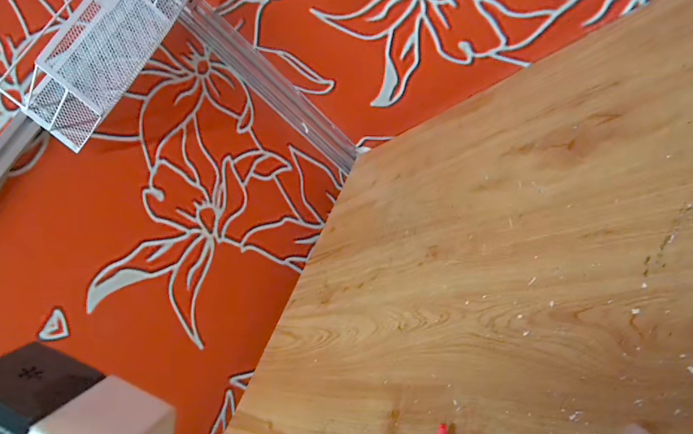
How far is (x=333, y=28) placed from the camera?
2.616ft

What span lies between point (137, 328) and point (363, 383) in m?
0.35

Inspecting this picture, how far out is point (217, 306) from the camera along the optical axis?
31.04 inches

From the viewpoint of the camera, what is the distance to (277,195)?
89.3 cm

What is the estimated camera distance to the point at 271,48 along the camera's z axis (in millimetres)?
875

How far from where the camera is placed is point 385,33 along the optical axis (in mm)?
770

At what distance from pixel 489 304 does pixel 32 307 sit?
54.1 cm

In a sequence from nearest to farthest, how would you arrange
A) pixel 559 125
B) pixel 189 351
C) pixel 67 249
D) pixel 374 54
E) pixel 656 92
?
pixel 656 92, pixel 559 125, pixel 67 249, pixel 189 351, pixel 374 54

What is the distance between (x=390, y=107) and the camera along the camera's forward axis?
0.86 meters

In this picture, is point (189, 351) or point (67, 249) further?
point (189, 351)

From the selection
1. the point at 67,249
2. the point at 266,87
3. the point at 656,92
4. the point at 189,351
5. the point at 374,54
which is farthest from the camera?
the point at 266,87

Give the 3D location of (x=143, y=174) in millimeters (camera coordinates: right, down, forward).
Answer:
(-296, -56, 766)

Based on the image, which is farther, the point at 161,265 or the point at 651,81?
the point at 161,265

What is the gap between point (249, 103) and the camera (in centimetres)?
89.9

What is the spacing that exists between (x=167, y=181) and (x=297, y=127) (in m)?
0.25

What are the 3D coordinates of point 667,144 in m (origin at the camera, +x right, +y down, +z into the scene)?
(0.236, -0.048, 0.446)

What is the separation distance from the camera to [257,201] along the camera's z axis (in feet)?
2.84

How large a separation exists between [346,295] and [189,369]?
254 millimetres

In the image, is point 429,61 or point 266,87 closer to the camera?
point 429,61

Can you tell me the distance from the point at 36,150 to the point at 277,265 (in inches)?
14.93

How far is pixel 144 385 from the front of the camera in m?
0.70

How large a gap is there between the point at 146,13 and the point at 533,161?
0.53m

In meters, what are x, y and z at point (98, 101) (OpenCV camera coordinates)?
(-0.298, -0.127, 0.631)
